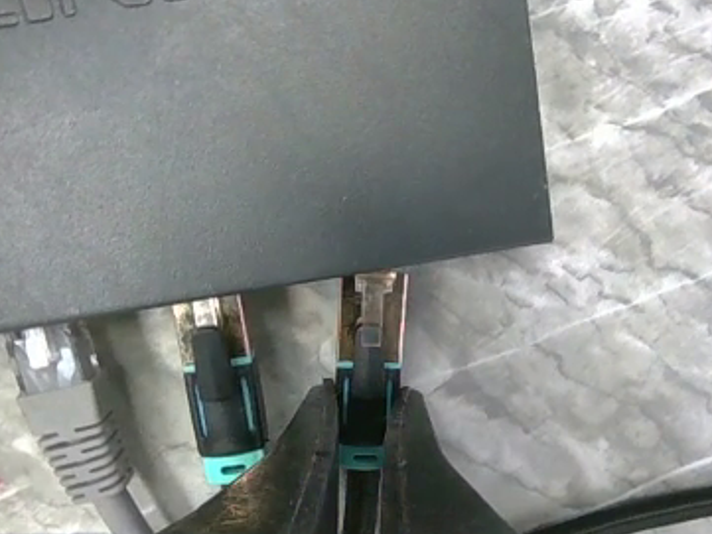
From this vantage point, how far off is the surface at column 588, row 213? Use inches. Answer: Estimated at 5.9 inches.
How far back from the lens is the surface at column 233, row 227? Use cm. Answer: Somewhere near 11.7 centimeters.
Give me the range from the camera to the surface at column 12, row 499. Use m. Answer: It's roughly 0.155 meters from the lens.
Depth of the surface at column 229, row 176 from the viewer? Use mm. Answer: 116 millimeters from the camera.
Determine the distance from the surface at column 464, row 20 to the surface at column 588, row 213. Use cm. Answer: I get 5.2 centimeters.
